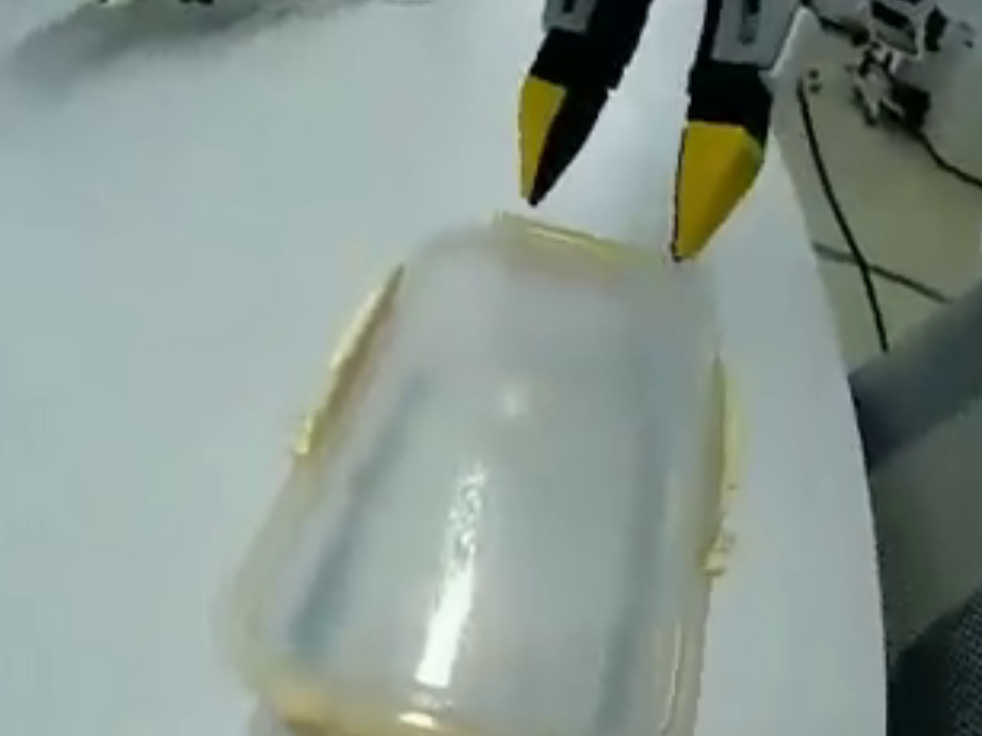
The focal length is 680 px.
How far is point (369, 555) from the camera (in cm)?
23.2
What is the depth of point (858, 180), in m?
2.284
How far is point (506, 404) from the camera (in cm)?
27.7
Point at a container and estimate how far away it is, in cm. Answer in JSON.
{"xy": [468, 590], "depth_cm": 22.8}
